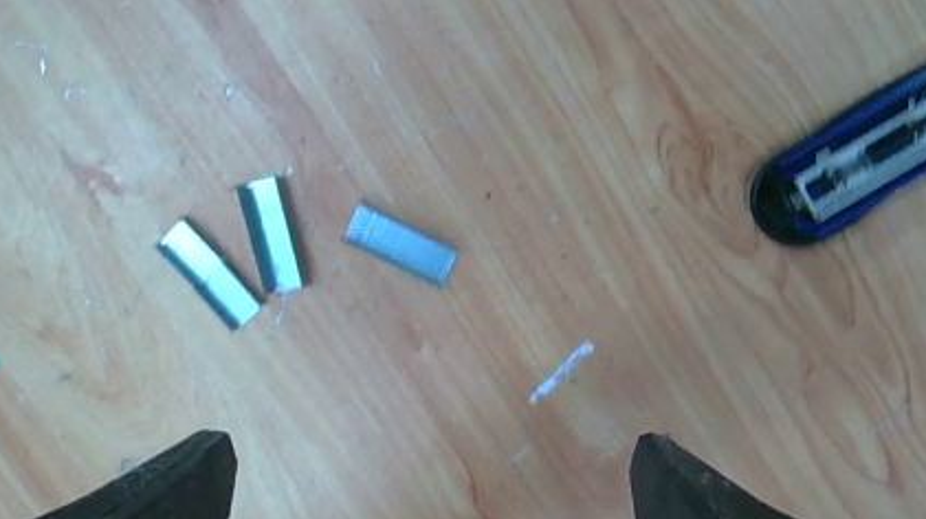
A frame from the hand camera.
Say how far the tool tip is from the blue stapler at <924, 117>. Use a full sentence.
The distance separating the blue stapler at <924, 117> from the fingertips is 166 millimeters.
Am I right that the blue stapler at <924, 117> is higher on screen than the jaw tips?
Yes.
